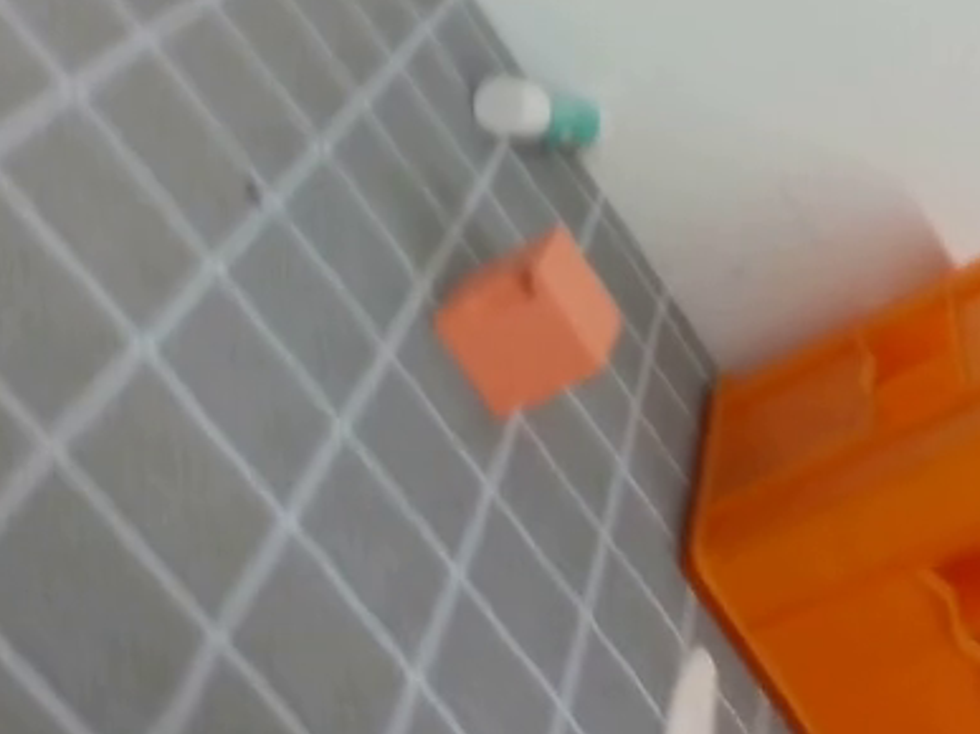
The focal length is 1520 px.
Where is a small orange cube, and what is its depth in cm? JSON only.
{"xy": [530, 325], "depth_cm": 43.4}
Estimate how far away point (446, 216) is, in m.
0.48
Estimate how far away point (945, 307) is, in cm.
58.1
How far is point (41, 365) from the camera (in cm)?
28.8
